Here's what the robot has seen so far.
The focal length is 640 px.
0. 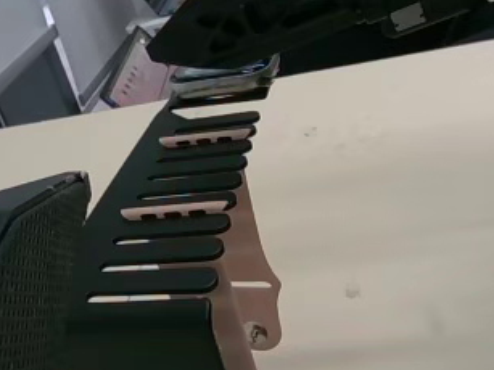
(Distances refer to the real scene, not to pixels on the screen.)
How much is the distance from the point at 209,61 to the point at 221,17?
20 mm

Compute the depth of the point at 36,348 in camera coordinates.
82 mm

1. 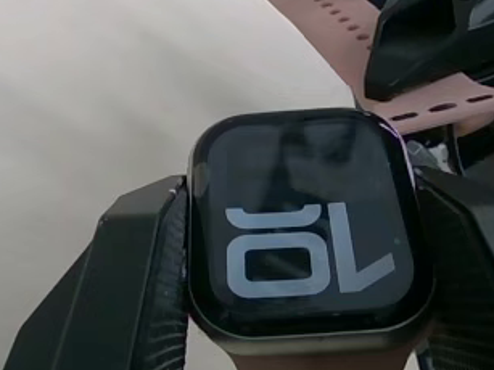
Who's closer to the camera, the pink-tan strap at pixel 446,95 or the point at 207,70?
the pink-tan strap at pixel 446,95

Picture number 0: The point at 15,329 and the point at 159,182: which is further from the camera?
the point at 159,182

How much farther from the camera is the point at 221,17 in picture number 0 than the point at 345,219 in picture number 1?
85 mm

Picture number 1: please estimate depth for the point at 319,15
146 mm

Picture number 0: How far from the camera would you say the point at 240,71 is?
204 mm

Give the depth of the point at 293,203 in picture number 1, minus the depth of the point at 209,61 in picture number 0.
-100 mm

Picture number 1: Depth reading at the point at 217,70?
287 mm

